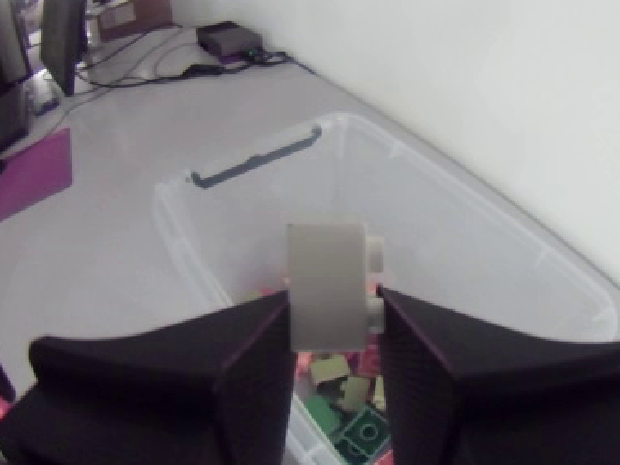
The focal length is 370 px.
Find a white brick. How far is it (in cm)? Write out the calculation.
Pixel: (331, 284)
Edges: (335, 223), (335, 352)
Apparent size = 352 − 223 = 129 px
True size ≈ 3.7 cm
Distance from the camera = focal length × true size ÷ apparent size = 370 × 3.7 ÷ 129 = 10.6 cm
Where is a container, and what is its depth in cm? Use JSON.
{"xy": [491, 243], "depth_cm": 24.4}
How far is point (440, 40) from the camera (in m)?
0.521
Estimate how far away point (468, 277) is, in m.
0.273
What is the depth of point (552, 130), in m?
0.429
